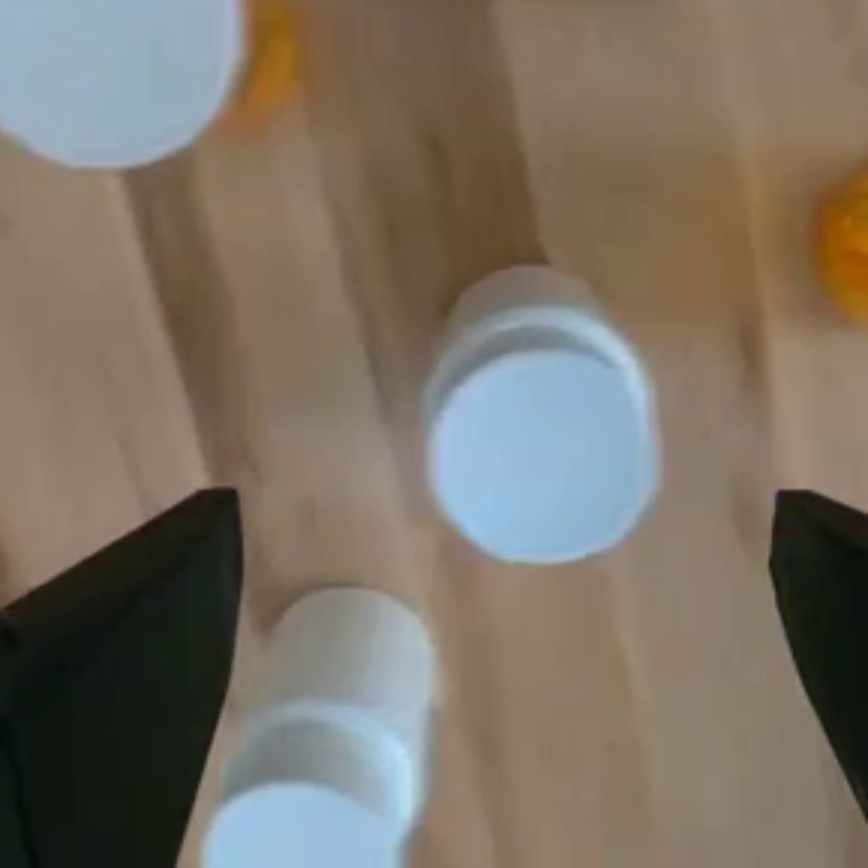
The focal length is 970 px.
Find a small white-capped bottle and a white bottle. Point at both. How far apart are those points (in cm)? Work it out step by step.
Small white-capped bottle: pixel (539, 434), depth ≈ 15.1 cm
White bottle: pixel (307, 734), depth ≈ 18.2 cm
Gap in the image plane ≈ 7.1 cm
Depth gap = 18.2 - 15.1 = 3.1 cm
Total distance = sqrt(gap in the image plane^2 + depth gap^2) = sqrt(7.1^2 + 3.1^2) = 7.7 cm
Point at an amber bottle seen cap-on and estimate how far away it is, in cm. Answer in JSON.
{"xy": [97, 13], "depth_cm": 14.6}
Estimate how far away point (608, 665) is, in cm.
23.8
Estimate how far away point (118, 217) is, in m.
0.22
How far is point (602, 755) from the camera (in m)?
0.24
